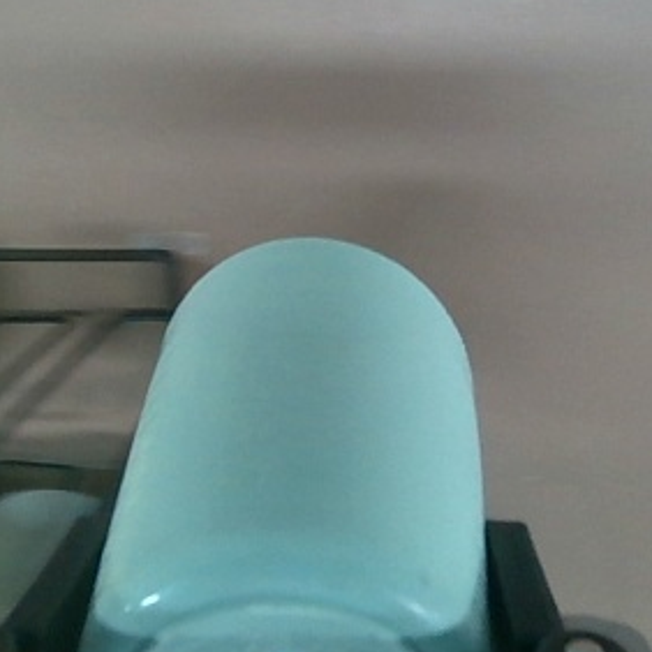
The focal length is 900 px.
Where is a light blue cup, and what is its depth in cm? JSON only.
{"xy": [285, 636], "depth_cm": 12.1}
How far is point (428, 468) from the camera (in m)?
0.151
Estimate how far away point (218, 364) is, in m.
0.170
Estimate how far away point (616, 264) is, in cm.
38.4
